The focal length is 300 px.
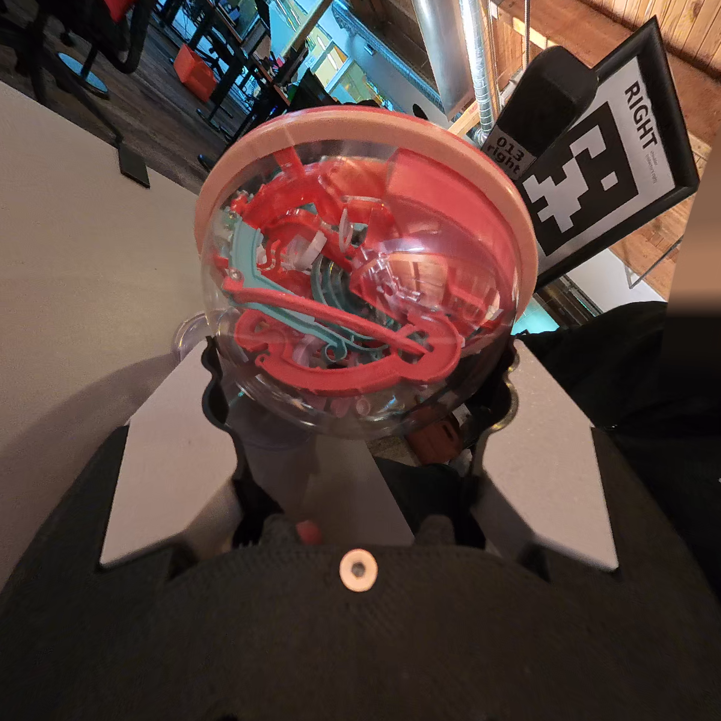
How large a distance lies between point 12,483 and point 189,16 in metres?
6.529

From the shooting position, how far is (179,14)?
4.905m

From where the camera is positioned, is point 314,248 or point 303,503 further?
point 303,503

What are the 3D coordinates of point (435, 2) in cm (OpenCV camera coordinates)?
(82.5, -393.7, 332.9)

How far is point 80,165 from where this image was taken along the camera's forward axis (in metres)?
0.202

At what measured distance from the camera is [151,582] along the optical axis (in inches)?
2.02

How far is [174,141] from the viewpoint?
216.9 cm

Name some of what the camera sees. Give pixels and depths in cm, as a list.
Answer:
- orange box (195,72): 320.1 cm
- maze ball (362,273): 10.1 cm
- white table (78,234): 16.7 cm

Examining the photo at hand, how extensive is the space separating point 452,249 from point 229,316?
8.2cm

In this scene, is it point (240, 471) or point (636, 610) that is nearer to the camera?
point (636, 610)

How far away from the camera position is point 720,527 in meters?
0.216

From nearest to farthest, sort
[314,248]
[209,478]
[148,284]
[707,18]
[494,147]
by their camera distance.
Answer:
[209,478], [314,248], [148,284], [494,147], [707,18]

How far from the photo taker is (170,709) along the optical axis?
0.121 ft

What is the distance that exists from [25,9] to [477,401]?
9.785 ft

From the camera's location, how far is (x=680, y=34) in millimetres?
2472

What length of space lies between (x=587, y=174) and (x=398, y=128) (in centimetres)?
55.9

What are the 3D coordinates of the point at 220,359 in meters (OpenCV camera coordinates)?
(-0.059, 0.000, 0.129)

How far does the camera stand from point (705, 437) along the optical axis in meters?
0.250
